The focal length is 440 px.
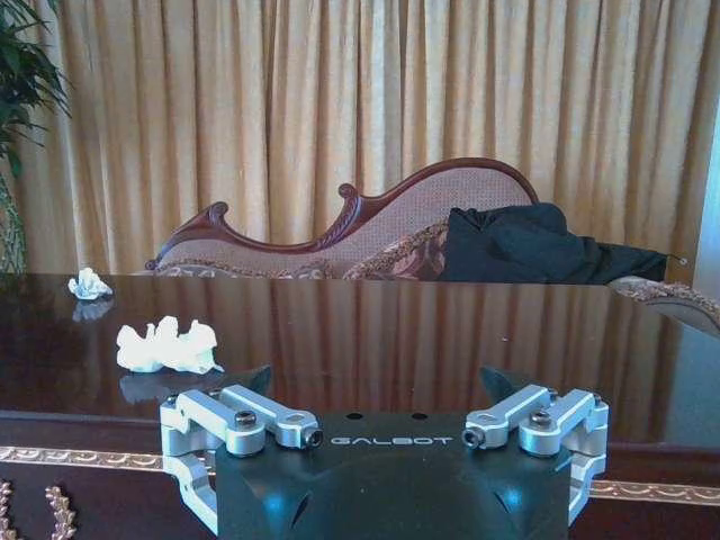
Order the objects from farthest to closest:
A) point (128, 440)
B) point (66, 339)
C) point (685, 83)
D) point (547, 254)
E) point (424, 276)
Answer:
point (685, 83) → point (424, 276) → point (547, 254) → point (66, 339) → point (128, 440)

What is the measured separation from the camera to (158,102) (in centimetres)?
230.2

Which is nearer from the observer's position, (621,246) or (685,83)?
(621,246)

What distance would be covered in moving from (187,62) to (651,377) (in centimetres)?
251.0

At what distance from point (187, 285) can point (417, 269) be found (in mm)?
1036

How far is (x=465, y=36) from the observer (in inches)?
86.08

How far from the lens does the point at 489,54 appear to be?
2195mm

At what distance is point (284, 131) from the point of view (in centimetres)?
232.8

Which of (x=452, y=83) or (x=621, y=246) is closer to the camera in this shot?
(x=621, y=246)

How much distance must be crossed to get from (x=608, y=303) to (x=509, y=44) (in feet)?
6.652

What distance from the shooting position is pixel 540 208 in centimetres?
131.4

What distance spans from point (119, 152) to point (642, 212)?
2806 mm

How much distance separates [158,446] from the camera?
0.955ft

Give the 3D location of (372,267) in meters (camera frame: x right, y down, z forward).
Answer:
(0.061, -0.020, 1.611)

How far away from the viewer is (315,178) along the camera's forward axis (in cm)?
234.5

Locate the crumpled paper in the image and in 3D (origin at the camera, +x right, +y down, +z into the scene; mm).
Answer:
[165,348], at (-155, 62, 356)

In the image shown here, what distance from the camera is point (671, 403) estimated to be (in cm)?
31.1

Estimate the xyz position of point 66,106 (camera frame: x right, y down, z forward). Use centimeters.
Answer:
(-154.3, -88.7, 231.3)
